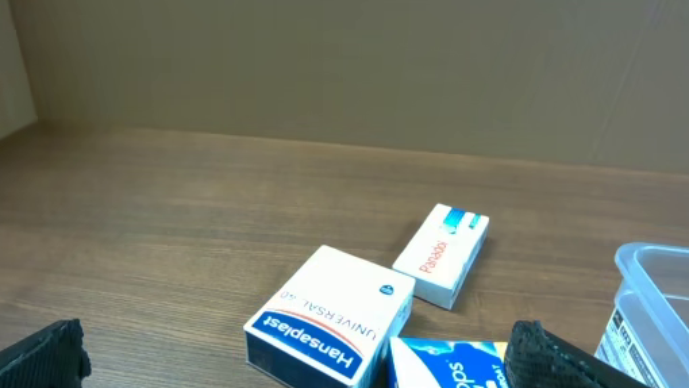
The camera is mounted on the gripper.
TCP approach distance the container located at x=665, y=342	67mm.
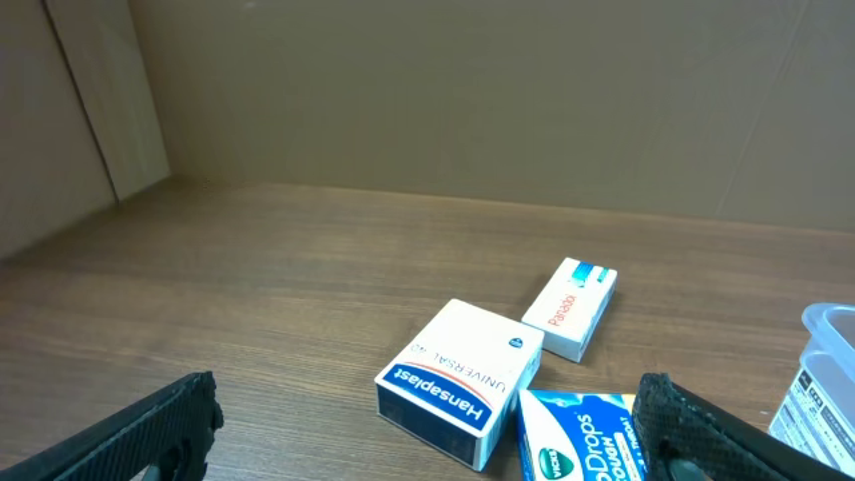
TCP approach distance the container located at x=815, y=416	93mm.
